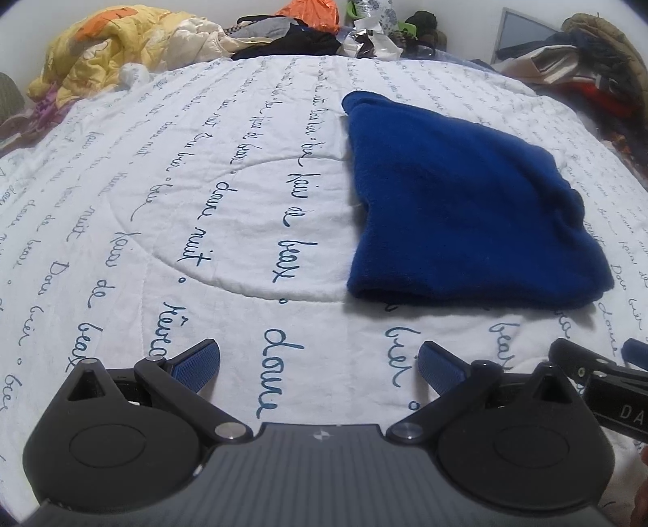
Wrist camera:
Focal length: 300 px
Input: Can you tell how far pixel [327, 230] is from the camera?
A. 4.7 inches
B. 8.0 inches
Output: B.
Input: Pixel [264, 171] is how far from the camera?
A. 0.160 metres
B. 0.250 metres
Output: B.
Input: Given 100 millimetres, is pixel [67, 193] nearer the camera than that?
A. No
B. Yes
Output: A.
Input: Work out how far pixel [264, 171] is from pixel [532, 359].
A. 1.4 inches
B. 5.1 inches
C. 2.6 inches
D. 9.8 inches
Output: D.
